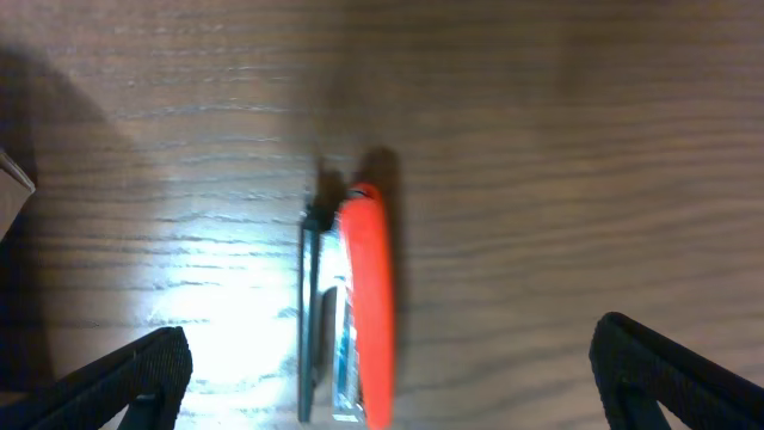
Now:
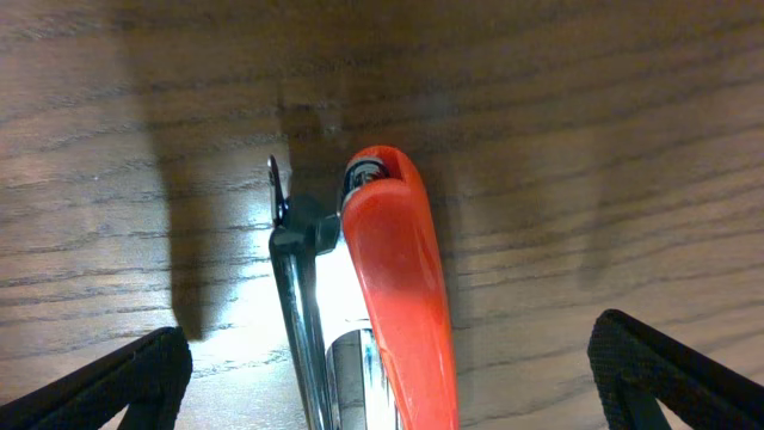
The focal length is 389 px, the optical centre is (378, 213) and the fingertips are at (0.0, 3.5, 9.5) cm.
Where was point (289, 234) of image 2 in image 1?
[309, 220]
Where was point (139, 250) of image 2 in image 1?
[217, 228]
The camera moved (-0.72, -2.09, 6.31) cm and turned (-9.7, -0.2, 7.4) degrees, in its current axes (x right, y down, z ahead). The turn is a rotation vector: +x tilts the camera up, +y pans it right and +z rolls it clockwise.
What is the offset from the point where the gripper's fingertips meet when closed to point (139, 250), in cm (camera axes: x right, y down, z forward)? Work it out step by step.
Same point in image 1: (217, 228)
Lens distortion: small
With the camera's turn undone = (217, 228) rotated by (9.7, 0.2, -7.4) degrees = (217, 183)
Parallax in x = 217 - 139 = 78 px
Pixels from centre = 217 - 378 = -161 px
Depth = (focal length * move right - pixels from centre * move ahead) / parallax = (389 * (-0.72) - (-161) * 6.31) / 78 = (-280.08 - (-1015.91)) / 78 = 735.83 / 78 = 9.4 cm
Right of the camera = (x - centre x) * depth / focal length = (139 - 378) * 9.4 / 389 = -5.8 cm
Down from the camera = (y - centre y) * depth / focal length = (250 - 213) * 9.4 / 389 = 0.9 cm
From the fingertips = (right, down, depth) - fingertips = (-5.8, 0.9, 9.4) - (0.0, 3.5, 9.5) = (-5.8, -2.6, -0.1) cm
Between the fingers? no
